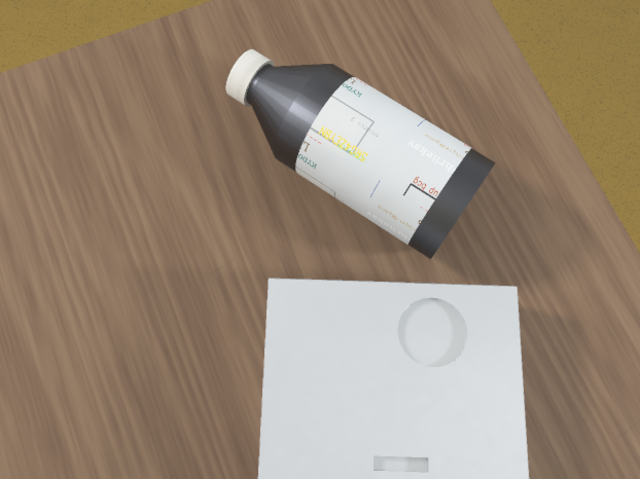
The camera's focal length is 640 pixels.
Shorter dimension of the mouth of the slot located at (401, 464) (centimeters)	0.7 cm
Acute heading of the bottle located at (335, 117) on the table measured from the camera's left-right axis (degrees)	35 deg
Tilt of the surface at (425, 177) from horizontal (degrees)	15 deg
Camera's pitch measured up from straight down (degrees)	17 deg
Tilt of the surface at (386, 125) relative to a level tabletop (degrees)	8 deg
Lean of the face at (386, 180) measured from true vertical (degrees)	53 deg
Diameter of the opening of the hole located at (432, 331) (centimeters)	3.6 cm
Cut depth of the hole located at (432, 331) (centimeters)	0.4 cm
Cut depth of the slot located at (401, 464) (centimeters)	0.5 cm
